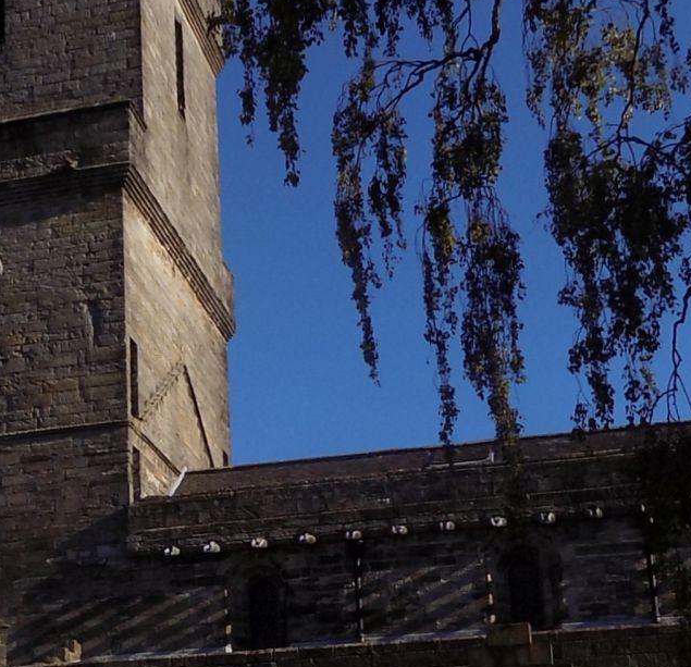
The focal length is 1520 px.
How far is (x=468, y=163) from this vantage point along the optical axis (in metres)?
13.2

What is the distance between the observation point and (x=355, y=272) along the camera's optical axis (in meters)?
13.3

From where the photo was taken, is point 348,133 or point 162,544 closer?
point 348,133

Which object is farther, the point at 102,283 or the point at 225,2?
the point at 102,283

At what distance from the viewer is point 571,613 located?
22311 millimetres

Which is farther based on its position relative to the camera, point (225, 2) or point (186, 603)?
point (186, 603)

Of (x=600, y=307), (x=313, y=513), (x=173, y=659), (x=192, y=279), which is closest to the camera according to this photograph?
(x=600, y=307)

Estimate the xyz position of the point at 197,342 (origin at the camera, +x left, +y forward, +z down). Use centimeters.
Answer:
(303, 3104, 18)

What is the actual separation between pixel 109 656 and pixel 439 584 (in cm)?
540

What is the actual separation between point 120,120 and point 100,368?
4572 millimetres

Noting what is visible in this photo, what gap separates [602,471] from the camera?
23.1 m

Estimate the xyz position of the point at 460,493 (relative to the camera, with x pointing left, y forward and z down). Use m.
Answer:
(-1.80, 23.53, 2.49)

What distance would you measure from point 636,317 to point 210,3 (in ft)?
76.7

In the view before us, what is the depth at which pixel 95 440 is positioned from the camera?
1010 inches

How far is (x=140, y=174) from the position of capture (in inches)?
1085

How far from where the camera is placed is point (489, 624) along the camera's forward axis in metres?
22.3

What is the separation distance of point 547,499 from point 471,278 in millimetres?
10344

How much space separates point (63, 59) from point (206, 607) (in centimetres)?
1106

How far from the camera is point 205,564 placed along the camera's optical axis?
2400cm

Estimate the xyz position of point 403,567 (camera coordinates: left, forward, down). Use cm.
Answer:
(-89, 2317, 360)

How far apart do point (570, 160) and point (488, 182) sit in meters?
0.99

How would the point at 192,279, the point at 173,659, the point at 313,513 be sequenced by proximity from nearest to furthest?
the point at 173,659 → the point at 313,513 → the point at 192,279

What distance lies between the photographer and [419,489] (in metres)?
23.8
